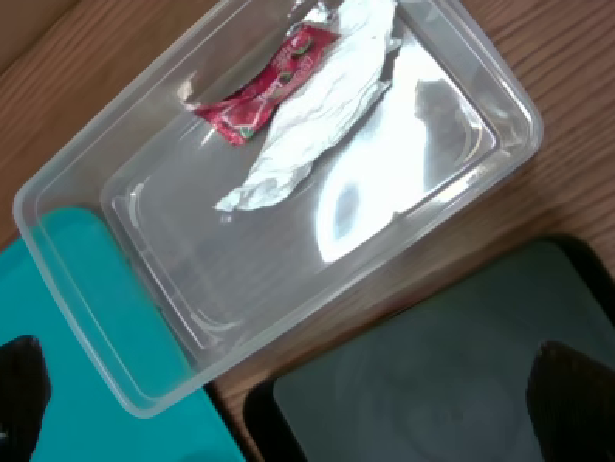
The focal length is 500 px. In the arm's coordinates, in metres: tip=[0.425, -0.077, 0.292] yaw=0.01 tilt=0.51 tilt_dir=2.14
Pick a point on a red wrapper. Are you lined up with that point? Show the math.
Red wrapper: pixel (236, 115)
Going straight down, the gripper lands at: (396, 226)
Error right in the picture ≈ -0.120 m
Error up in the picture ≈ 0.084 m
Picture right, in the arm's axes = (cos(yaw), sin(yaw)) = (cos(0.01), sin(0.01)) = (1.000, 0.010)
Picture up, in the arm's axes = (-sin(yaw), cos(yaw)) = (-0.010, 1.000)
Move = error right × picture right + error up × picture up = -0.120 × (1.000, 0.010) + 0.084 × (-0.010, 1.000) = (-0.121, 0.083) m
Goal = tip + move = (0.425, -0.077) + (-0.121, 0.083) = (0.304, 0.006) m
Distance to move = √((-0.121)² + 0.083²) = 0.147 m
Lined up (within 0.02 m)? 0.147 ≥ 0.02, so no
